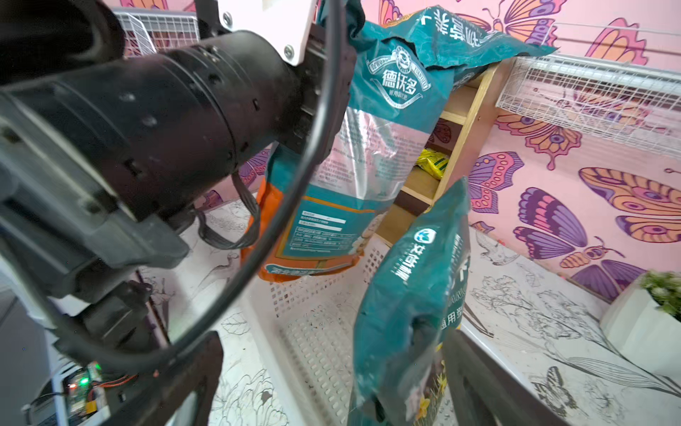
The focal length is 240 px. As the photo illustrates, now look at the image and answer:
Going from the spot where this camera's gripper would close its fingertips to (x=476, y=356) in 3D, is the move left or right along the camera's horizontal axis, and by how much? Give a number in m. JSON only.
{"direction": "right", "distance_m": 0.045}

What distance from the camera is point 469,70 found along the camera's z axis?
1.045 feet

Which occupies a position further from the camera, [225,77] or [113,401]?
[113,401]

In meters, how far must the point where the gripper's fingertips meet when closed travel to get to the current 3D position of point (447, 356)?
0.044

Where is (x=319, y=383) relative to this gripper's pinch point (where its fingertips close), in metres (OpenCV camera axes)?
(-0.024, 0.197, 0.268)

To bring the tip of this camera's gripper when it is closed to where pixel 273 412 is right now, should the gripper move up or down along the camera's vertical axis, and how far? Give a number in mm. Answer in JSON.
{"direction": "down", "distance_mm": 217}

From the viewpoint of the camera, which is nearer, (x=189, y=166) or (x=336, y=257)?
(x=189, y=166)

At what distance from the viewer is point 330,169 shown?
0.227m

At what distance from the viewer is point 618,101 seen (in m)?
0.454

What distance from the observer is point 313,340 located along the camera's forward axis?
1.349 feet

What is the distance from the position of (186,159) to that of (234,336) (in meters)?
0.405

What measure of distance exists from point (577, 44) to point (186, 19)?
29.89 inches

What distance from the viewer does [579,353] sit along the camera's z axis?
0.449 m

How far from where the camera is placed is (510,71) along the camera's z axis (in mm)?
399

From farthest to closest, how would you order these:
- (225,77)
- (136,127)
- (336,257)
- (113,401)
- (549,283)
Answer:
(549,283) → (113,401) → (336,257) → (225,77) → (136,127)

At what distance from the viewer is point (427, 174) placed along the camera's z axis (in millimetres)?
537

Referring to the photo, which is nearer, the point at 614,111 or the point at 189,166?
the point at 189,166

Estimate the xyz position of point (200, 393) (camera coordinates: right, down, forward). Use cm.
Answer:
(-4.6, 5.9, 8.2)

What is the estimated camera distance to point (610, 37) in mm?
436

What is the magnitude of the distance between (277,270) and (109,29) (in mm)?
228

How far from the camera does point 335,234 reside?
0.264m

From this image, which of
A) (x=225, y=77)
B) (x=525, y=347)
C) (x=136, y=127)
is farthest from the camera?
(x=525, y=347)

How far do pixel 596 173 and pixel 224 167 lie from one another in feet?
2.405

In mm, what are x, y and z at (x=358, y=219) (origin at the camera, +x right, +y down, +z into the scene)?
(26, 10, 262)

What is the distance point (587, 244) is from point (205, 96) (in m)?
0.804

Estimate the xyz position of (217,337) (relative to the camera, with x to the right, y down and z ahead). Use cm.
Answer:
(-4.5, 4.6, 9.1)

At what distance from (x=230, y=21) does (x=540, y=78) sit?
0.646 meters
